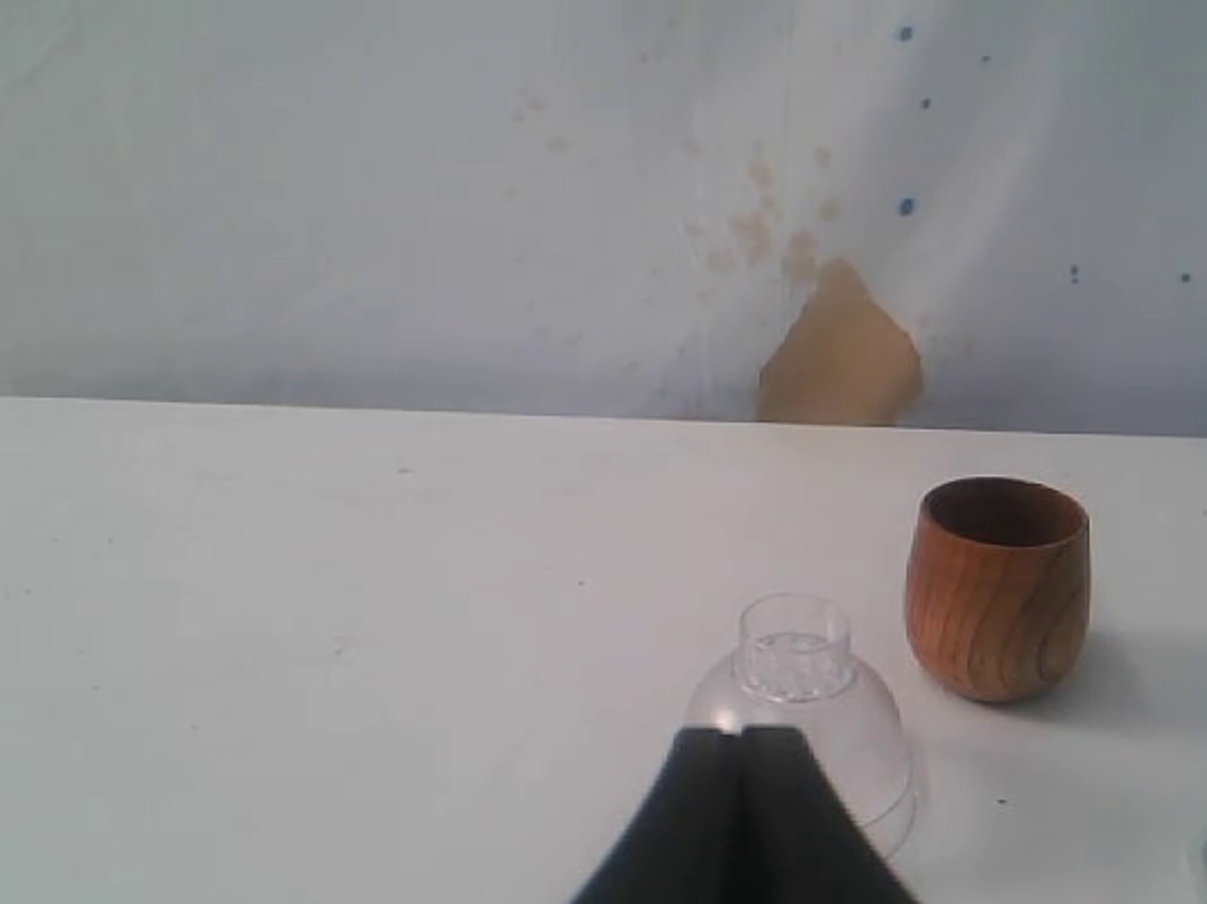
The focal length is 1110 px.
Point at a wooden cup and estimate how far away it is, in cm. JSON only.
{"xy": [997, 588], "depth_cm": 43.6}
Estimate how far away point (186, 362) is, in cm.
84.1
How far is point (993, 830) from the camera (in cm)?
39.8
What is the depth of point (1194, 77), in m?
0.698
